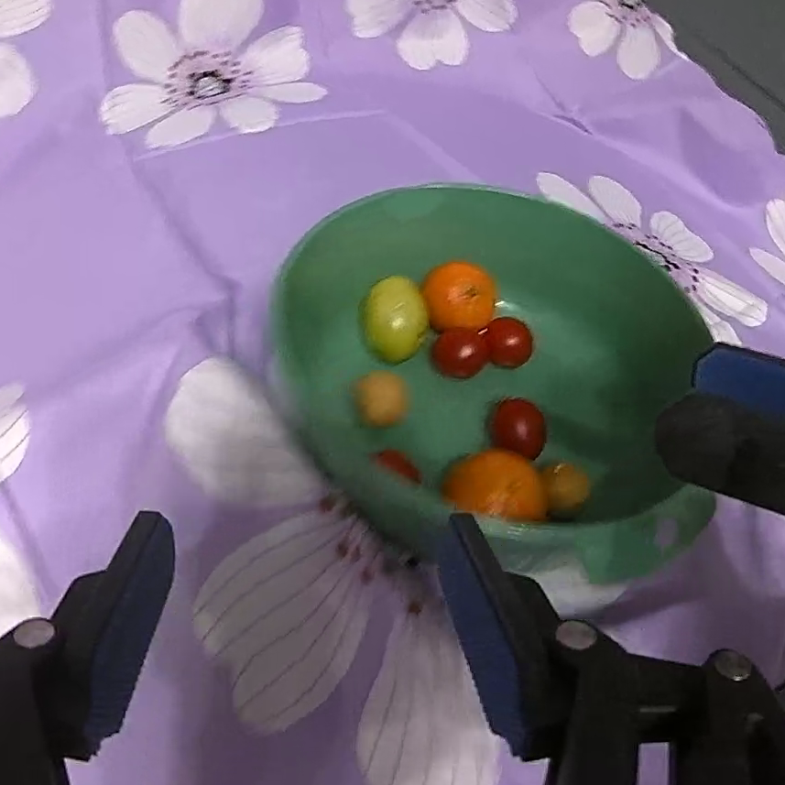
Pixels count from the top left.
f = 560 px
### Width of the orange fruit seen at (460, 294) please. Tell me briefly.
4.1 centimetres or so.

### how far away is the orange fruit seen at (460, 294) from the camera in this shot
Answer in a sentence.
I'd say 29.4 centimetres.

